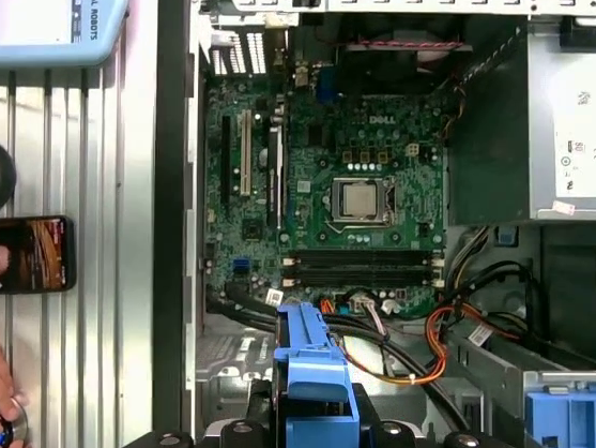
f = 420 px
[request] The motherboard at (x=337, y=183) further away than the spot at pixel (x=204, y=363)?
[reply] yes
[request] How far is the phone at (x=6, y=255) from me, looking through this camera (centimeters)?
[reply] approximately 42.5 centimeters
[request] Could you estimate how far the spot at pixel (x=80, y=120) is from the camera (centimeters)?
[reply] approximately 44.7 centimeters
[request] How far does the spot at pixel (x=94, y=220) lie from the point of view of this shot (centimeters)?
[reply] approximately 44.4 centimeters
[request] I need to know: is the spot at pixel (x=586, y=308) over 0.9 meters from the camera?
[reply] no
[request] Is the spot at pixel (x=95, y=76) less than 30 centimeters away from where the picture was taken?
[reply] no
